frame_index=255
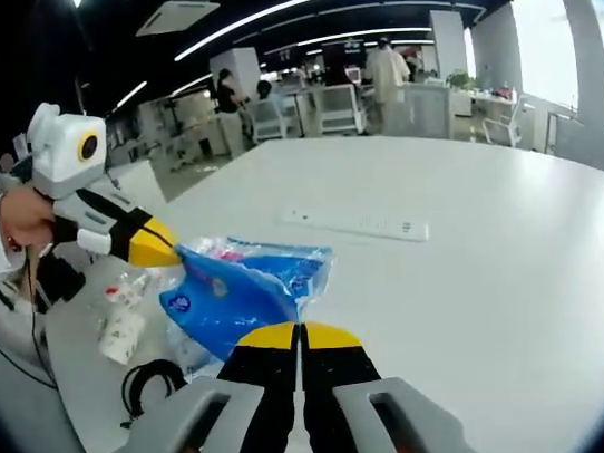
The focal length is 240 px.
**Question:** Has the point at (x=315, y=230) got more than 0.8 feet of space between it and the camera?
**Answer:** yes

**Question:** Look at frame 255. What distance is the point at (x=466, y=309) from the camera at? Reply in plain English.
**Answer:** 0.8 feet, roughly.

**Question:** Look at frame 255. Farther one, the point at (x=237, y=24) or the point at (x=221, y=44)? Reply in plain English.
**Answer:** I think the point at (x=221, y=44).

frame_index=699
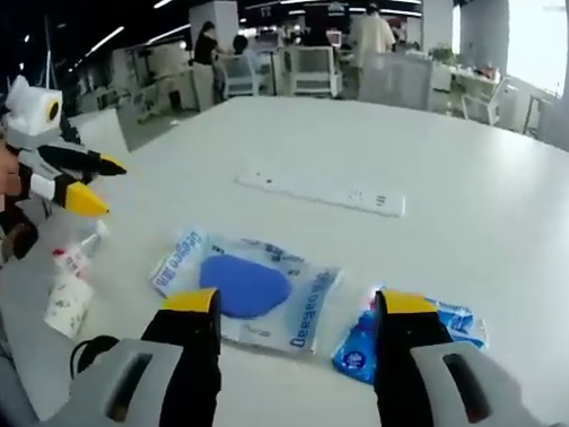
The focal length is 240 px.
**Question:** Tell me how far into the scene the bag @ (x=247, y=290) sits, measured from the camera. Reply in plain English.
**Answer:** Approximately 0.8 feet.

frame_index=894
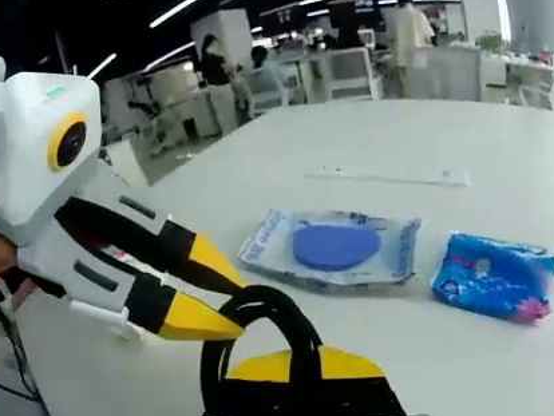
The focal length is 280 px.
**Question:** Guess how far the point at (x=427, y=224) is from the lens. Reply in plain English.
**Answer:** The depth is 1.1 feet.

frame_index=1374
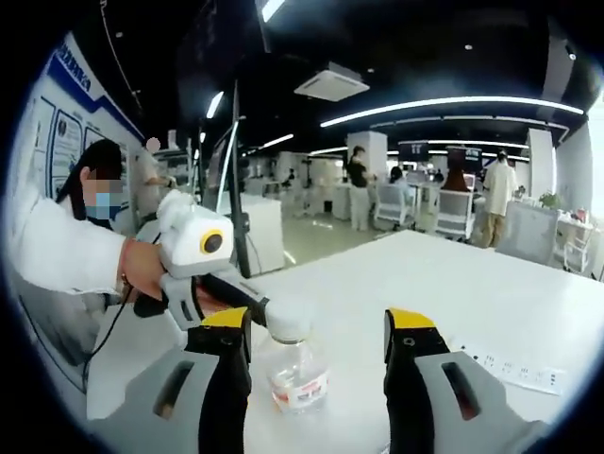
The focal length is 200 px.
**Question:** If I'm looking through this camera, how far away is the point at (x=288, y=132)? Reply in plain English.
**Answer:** Approximately 16.9 feet.

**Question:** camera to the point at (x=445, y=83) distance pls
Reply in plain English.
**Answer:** About 7.0 feet from the camera.

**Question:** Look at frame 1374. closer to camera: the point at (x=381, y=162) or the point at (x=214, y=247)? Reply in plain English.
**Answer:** The point at (x=214, y=247) sits closer.

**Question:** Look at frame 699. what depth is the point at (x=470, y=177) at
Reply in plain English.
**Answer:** 1.2 feet from the camera.

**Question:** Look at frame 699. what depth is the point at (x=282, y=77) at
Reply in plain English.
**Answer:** Somewhere near 10.3 feet.

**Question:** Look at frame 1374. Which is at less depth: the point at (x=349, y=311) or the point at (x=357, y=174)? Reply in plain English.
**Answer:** Going with the point at (x=349, y=311).

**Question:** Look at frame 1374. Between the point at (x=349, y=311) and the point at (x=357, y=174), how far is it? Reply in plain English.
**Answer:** approx 10.9 feet

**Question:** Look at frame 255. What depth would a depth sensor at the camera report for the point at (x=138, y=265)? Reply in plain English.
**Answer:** Estimated at 0.5 feet.

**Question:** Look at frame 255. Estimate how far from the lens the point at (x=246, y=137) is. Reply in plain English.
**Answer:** It's 11.0 feet away.

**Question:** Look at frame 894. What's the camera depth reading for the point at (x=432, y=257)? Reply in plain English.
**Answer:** 0.9 feet or so.

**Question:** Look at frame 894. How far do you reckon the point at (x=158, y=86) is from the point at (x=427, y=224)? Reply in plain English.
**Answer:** approx 18.3 feet

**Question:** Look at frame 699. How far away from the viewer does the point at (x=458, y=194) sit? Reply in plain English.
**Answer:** Estimated at 1.1 feet.

